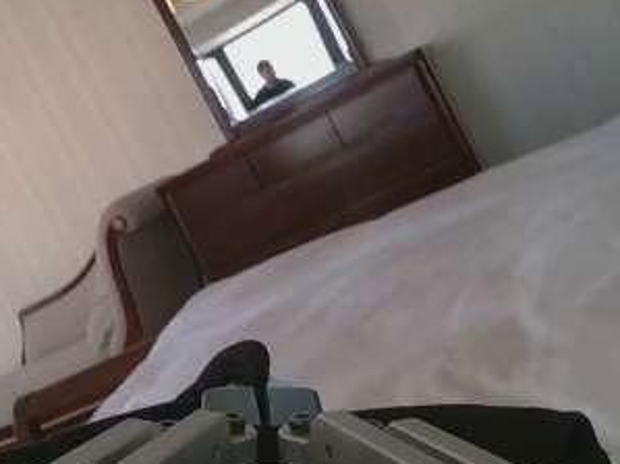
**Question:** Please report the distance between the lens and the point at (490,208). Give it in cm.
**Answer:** Roughly 116.7 centimetres.

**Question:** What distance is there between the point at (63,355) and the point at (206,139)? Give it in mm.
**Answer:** Roughly 1162 millimetres.

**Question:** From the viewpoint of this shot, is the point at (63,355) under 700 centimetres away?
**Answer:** Yes.

